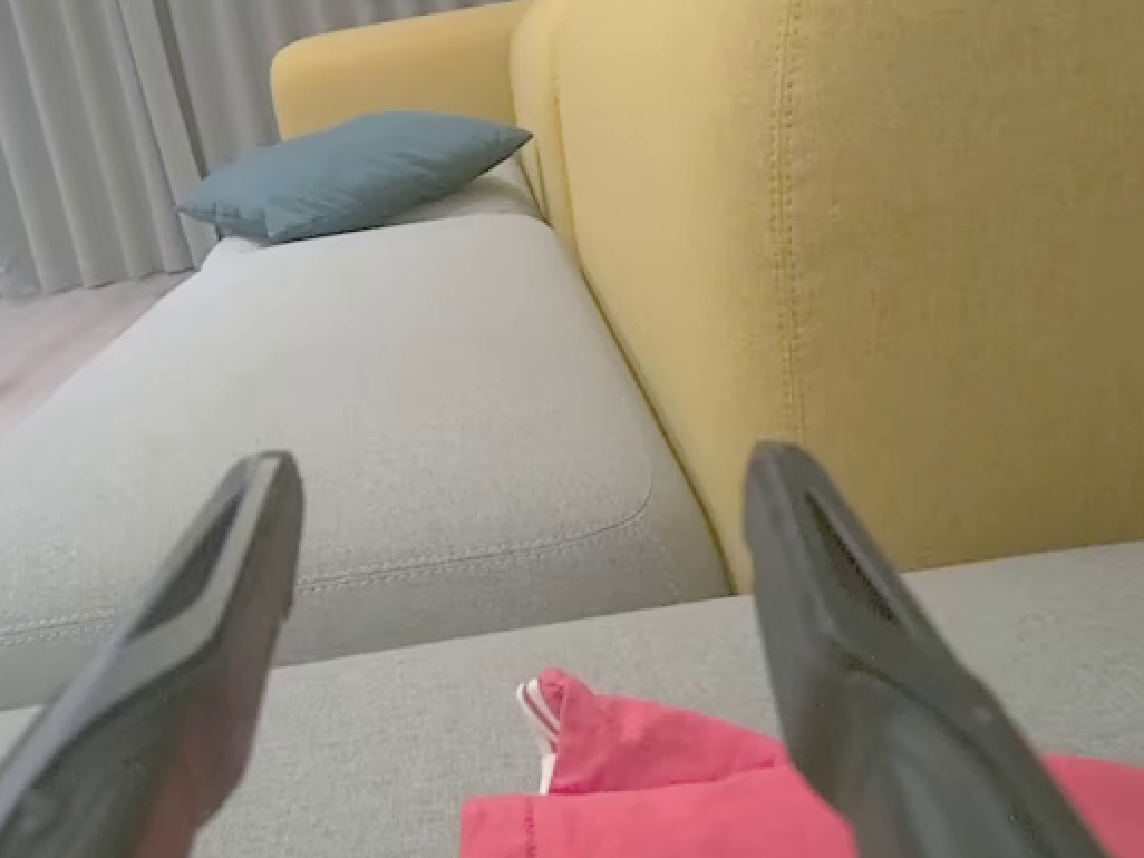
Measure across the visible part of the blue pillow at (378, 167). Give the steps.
Physical size ≈ 51.6 cm
Endpoints: (206, 222), (508, 127)
Apparent size = sqrt((508 - 206)^2 + (222 - 127)^2) = 317 px
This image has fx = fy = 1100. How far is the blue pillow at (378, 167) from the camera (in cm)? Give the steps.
Distance = focal length * physical size / apparent size = 1100 * 51.6 / 317 = 179.1 cm
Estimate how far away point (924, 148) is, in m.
0.49
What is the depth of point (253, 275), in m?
1.42
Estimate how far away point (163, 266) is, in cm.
384.2
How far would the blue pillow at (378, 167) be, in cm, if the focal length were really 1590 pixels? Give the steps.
Distance = focal length * physical size / apparent size = 1590 * 51.6 / 317 = 258.8 cm
